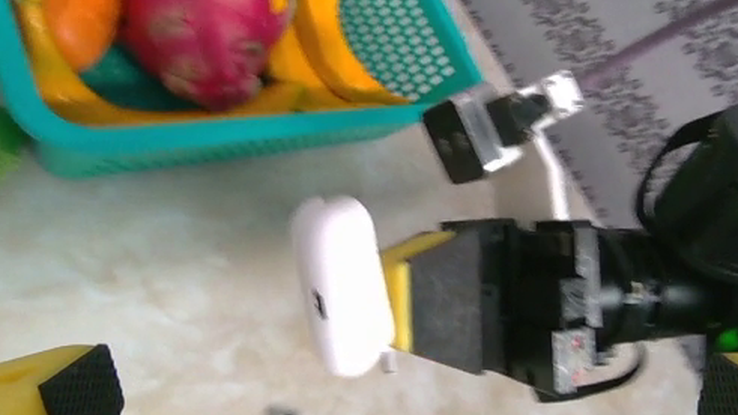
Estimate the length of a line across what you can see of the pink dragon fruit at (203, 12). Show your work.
Real size ≈ 10.8 cm
Opposite edges: (125, 7), (288, 18)
Size in the image = sqrt((288 - 125)^2 + (18 - 7)^2) = 163 px
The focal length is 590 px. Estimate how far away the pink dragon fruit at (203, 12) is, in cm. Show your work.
Depth = focal length * real size / size in the image = 590 * 10.8 / 163 = 39.1 cm
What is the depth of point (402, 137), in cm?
56.9
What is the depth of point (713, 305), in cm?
28.6
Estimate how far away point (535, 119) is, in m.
0.260
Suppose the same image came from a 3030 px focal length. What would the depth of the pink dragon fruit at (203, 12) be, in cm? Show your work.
Depth = focal length * real size / size in the image = 3030 * 10.8 / 163 = 200.8 cm
